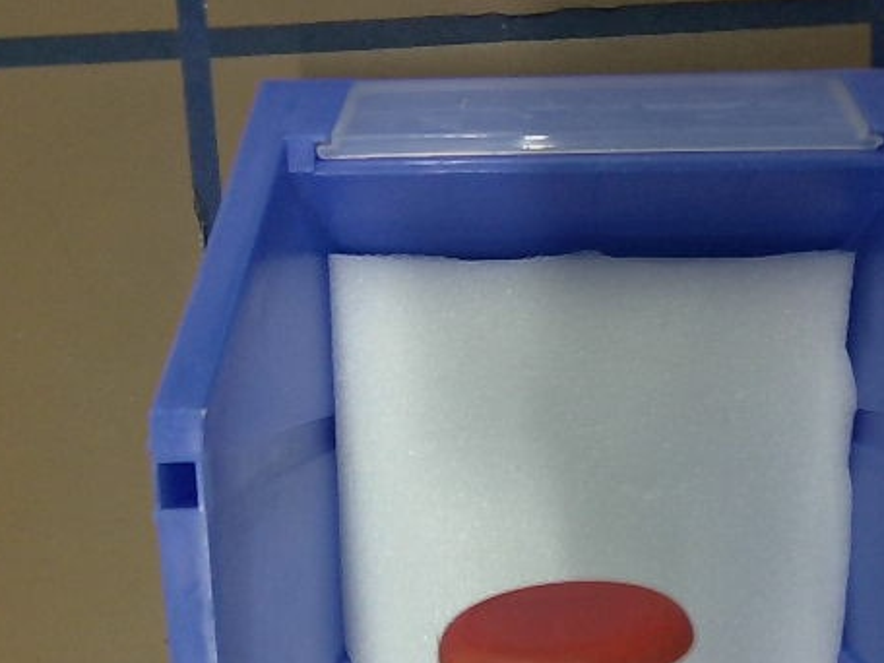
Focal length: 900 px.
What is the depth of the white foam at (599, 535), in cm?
30.4
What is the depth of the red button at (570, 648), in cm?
13.9
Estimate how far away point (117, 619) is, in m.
0.34
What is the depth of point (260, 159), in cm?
24.7
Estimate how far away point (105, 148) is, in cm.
31.7
